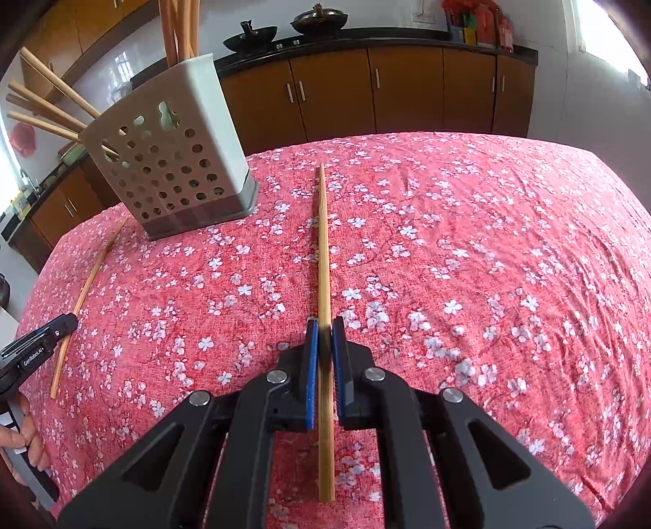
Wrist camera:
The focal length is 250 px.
pixel [262, 106] z distance from camera ... 1056 mm
more distant of pixel [483, 246] / pixel [386, 97] ... Pixel [386, 97]
distance pixel [223, 341] to pixel [483, 246] ... 183 mm
pixel [247, 327] range from camera ... 141 mm
